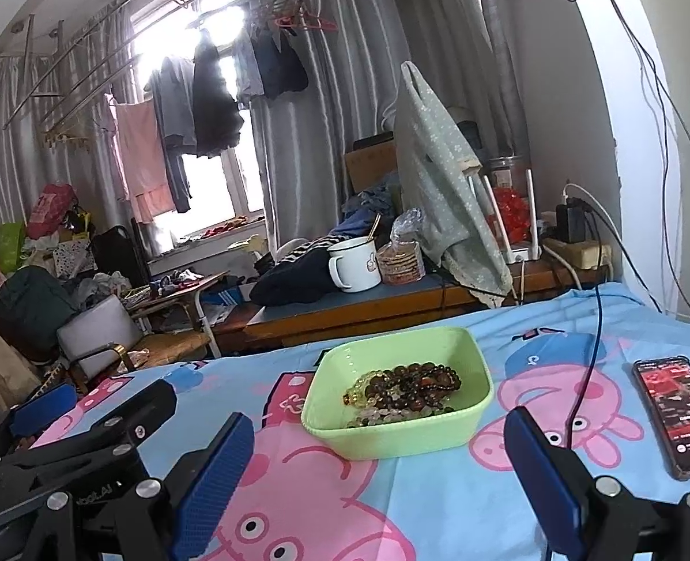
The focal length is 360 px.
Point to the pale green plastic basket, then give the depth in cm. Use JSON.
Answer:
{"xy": [340, 436], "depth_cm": 26.6}

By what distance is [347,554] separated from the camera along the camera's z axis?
0.199m

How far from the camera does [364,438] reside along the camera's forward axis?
270 mm

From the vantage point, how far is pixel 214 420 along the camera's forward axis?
424 millimetres

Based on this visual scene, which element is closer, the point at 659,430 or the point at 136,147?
the point at 659,430

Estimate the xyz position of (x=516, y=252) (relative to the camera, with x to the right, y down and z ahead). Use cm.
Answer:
(30.7, -5.6, 58.5)

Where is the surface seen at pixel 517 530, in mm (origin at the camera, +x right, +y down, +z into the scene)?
(116, 169, 176)

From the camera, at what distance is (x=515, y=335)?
0.433 metres

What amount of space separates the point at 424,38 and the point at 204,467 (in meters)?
2.069

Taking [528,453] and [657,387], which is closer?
[528,453]

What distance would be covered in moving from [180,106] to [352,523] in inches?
70.02

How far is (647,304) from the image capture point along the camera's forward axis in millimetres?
420

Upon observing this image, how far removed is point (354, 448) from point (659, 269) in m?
0.576

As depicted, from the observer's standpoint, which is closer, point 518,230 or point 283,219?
point 518,230

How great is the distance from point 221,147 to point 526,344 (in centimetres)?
174.1

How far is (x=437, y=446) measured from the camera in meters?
0.275

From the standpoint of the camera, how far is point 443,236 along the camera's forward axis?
0.569 metres

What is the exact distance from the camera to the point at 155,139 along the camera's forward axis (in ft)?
5.424

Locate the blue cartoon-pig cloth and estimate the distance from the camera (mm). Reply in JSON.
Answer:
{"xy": [433, 534], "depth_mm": 197}

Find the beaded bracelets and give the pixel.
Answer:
[404, 384]
